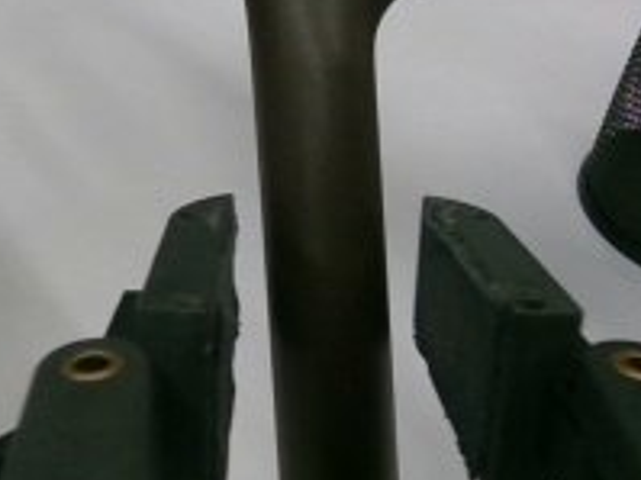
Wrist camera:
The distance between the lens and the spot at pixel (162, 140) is 272 millimeters.
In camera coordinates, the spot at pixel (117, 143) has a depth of 268 millimeters.
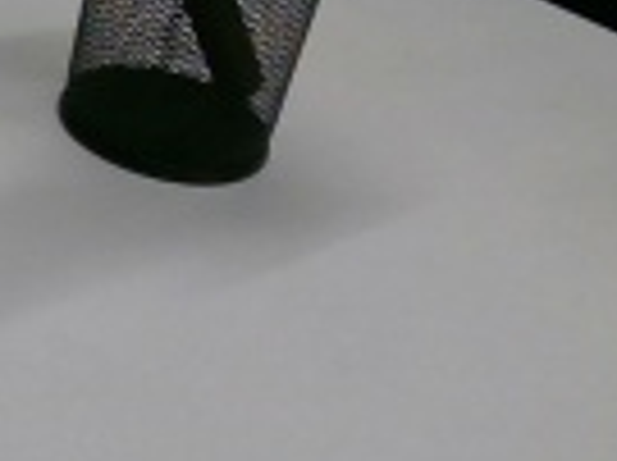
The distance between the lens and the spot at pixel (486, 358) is 329 millimeters.
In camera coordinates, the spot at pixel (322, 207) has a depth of 378 millimeters.
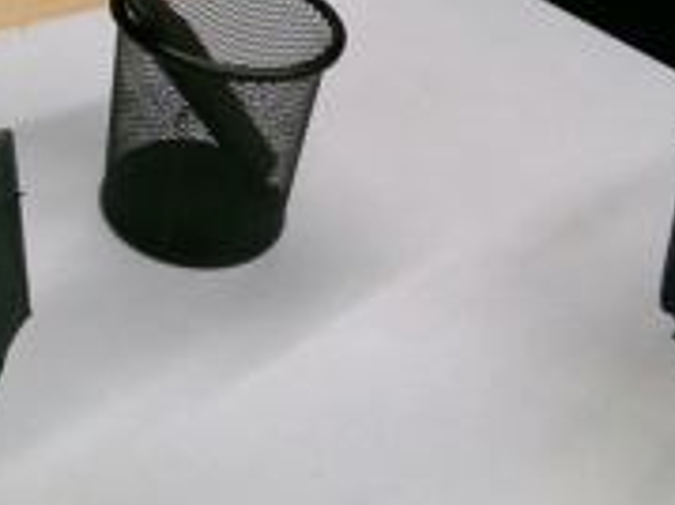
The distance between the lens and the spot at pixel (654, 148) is 516 millimeters.
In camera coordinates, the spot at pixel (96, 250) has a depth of 334 millimeters.
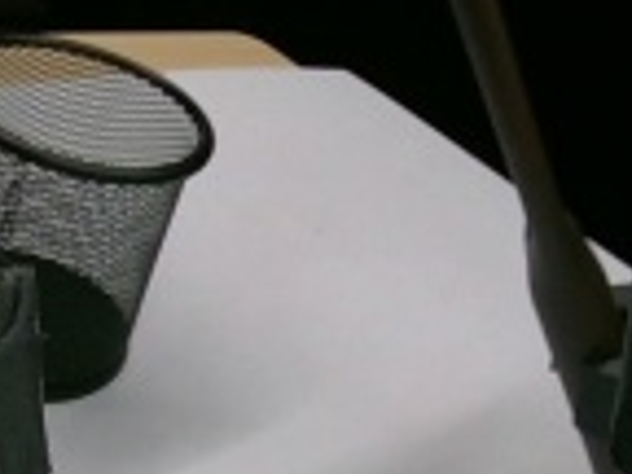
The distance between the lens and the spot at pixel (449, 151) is 687 millimeters.
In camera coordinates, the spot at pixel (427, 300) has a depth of 496 millimeters.
